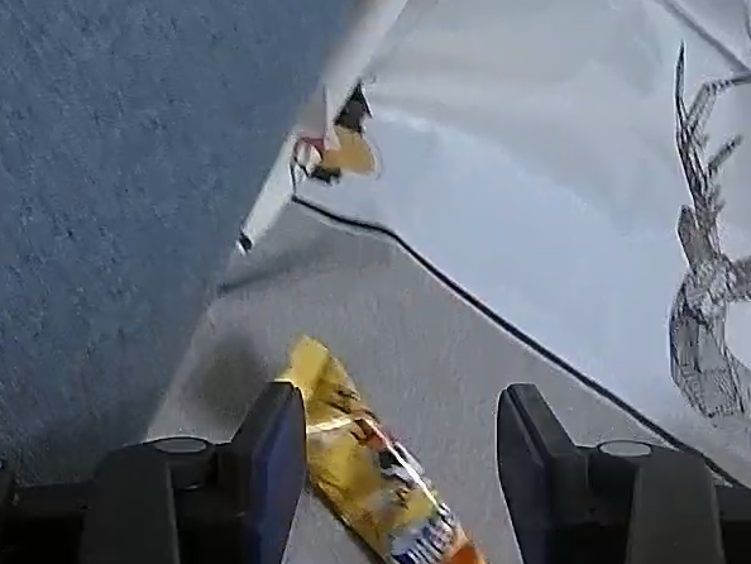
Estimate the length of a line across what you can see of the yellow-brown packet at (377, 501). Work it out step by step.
Real span ≈ 3.0 cm
Edges: (348, 524), (421, 468)
Span in pixels = √((421 − 348)² + (524 − 468)²) = 92 px
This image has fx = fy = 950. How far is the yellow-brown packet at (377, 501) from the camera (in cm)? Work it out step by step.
Depth = focal length × real span / span in pixels = 950 × 3.0 / 92 = 31.0 cm
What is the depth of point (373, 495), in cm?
28.4
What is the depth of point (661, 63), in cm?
48.9
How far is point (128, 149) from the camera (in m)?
0.161
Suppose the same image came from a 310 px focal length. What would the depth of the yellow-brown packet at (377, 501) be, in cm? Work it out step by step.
Depth = focal length × real span / span in pixels = 310 × 3.0 / 92 = 10.1 cm
